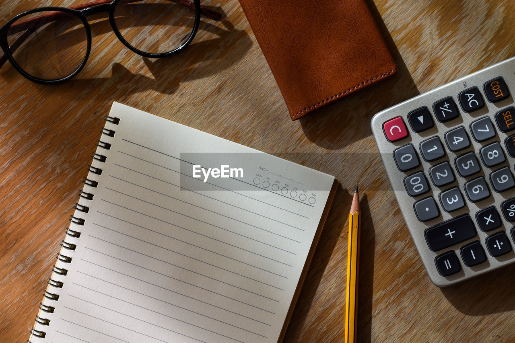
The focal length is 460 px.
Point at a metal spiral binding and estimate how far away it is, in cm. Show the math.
Location: (73, 233)
Edges: (29, 341), (113, 117)
Size in pixels = sqrt((113 - 29)^2 + (341 - 117)^2) = 239 px
Actual size ≈ 14.9 cm
Depth = focal length * actual size / size in pixels = 460 * 14.9 / 239 = 28.7 cm
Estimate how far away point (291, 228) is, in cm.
28.0
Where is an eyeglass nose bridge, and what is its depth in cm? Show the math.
Location: (95, 9)
Edges: (80, 13), (110, 6)
Size in pixels = sqrt((110 - 80)^2 + (13 - 6)^2) = 31 px
Actual size ≈ 1.9 cm
Depth = focal length * actual size / size in pixels = 460 * 1.9 / 31 = 28.2 cm
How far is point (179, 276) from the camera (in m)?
0.282
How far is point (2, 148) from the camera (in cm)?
28.8
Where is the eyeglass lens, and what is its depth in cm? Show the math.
Location: (49, 44)
Edges: (8, 43), (86, 45)
Size in pixels = sqrt((86 - 8)^2 + (45 - 43)^2) = 78 px
Actual size ≈ 4.9 cm
Depth = focal length * actual size / size in pixels = 460 * 4.9 / 78 = 28.9 cm
